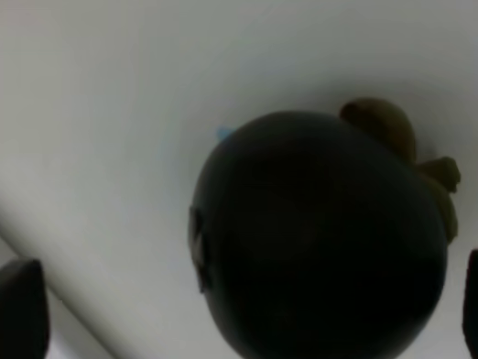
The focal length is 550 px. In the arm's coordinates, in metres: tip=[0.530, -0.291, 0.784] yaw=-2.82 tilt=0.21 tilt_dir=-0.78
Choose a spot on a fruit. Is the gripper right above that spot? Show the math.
Fruit: at (320, 259)
Spot straight below the gripper: (259, 284)
Offset right in the picture ~ 0.012 m
Offset up in the picture ~ 0.009 m
Picture right, in the arm's axes = (cos(yaw), sin(yaw)) = (cos(-2.82), sin(-2.82)) = (-0.949, -0.316)
Picture up, in the arm's axes = (-sin(yaw), cos(yaw)) = (0.316, -0.949)
Move = offset right * picture right + offset up * picture up = 0.012 * (-0.949, -0.316) + 0.009 * (0.316, -0.949) = (-0.009, -0.012) m
Target = tip + move = (0.530, -0.291) + (-0.009, -0.012) = (0.521, -0.303) m
Distance to move = sqrt((-0.009)**2 + (-0.012)**2) = 0.015 m
Lined up (within 0.02 m)? 0.015 < 0.02, so yes
